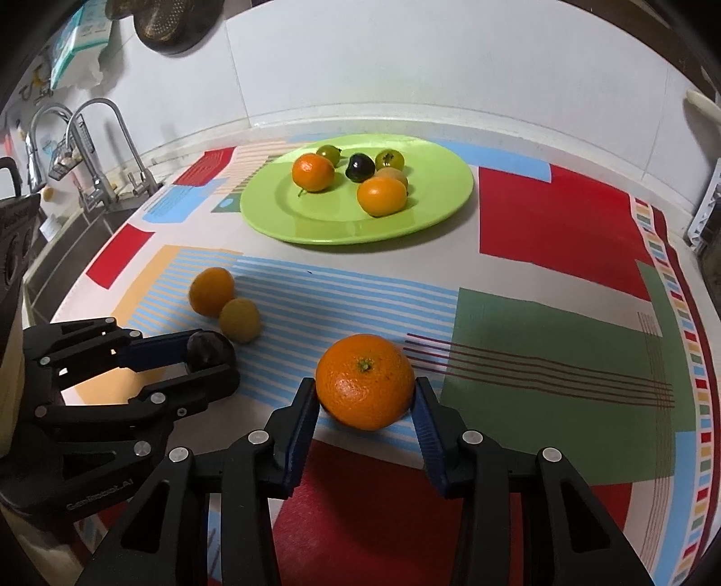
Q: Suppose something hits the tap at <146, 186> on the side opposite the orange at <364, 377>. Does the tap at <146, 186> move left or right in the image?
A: right
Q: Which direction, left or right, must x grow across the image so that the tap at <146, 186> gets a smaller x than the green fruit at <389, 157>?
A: right
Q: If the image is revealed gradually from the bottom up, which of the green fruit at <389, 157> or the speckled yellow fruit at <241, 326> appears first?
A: the speckled yellow fruit
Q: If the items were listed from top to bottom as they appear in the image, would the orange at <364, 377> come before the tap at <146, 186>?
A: no
